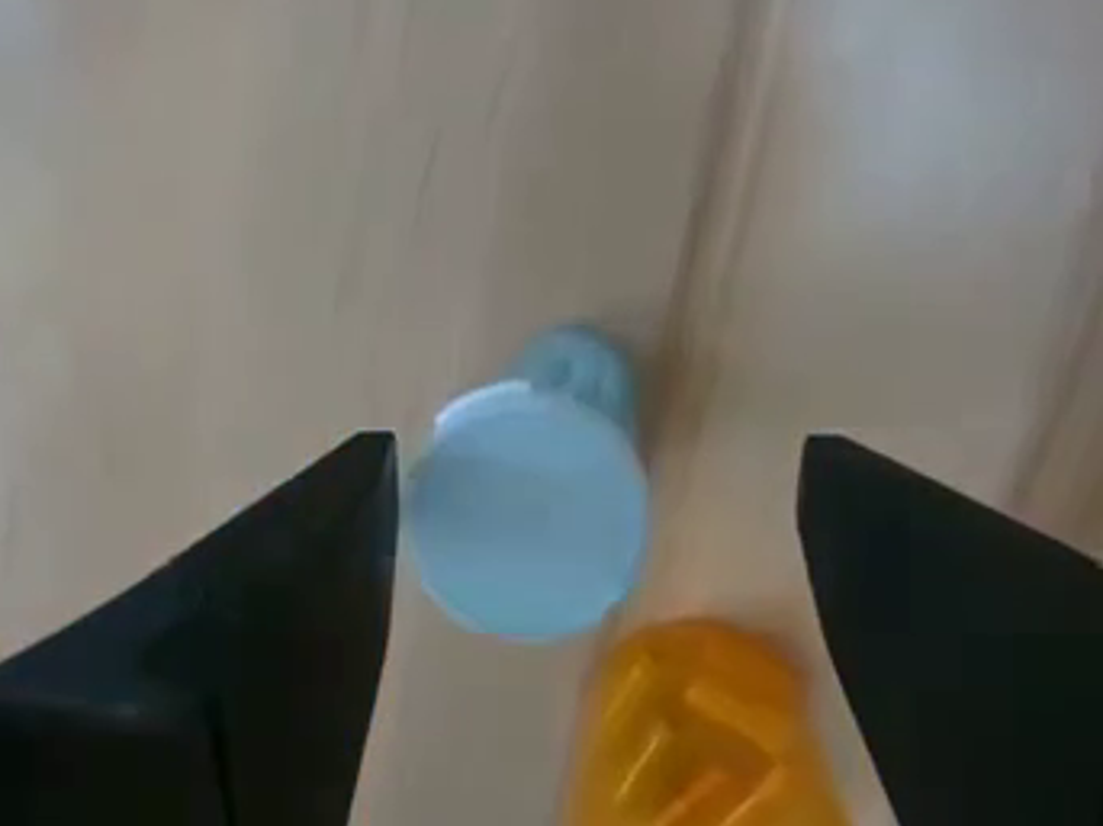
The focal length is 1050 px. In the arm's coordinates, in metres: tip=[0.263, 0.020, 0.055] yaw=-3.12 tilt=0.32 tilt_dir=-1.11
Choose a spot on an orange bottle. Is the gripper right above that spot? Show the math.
Orange bottle: pixel (702, 789)
Going straight down, the gripper lands at: (603, 477)
Error right in the image ≈ 0.013 m
Error up in the image ≈ -0.058 m
Image right, in the arm's axes = (cos(yaw), sin(yaw)) = (cos(-3.12), sin(-3.12)) = (-1.000, -0.022)
Image up, in the arm's axes = (-sin(yaw), cos(yaw)) = (0.022, -1.000)
Move = error right × image right + error up × image up = 0.013 × (-1.000, -0.022) + (-0.058) × (0.022, -1.000) = (-0.014, 0.058) m
Target = tip + move = (0.263, 0.020) + (-0.014, 0.058) = (0.249, 0.078) m
Length of the move = √((-0.014)² + 0.058²) = 0.060 m
Lined up (within 0.02 m)? 0.060 ≥ 0.02, so no
